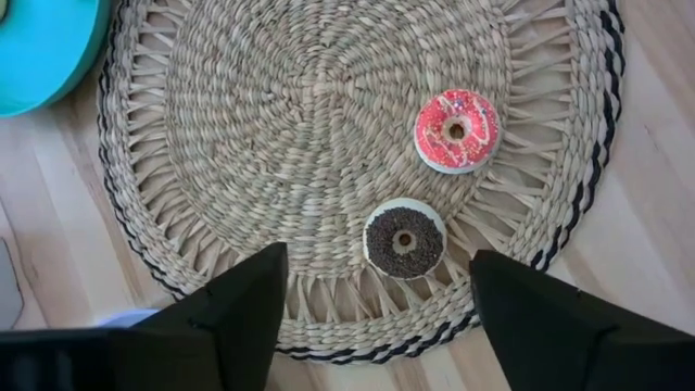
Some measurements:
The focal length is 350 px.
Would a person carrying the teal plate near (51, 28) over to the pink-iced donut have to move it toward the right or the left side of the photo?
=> right
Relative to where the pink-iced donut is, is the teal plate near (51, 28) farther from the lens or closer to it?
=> farther
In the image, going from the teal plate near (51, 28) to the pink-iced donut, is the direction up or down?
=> down
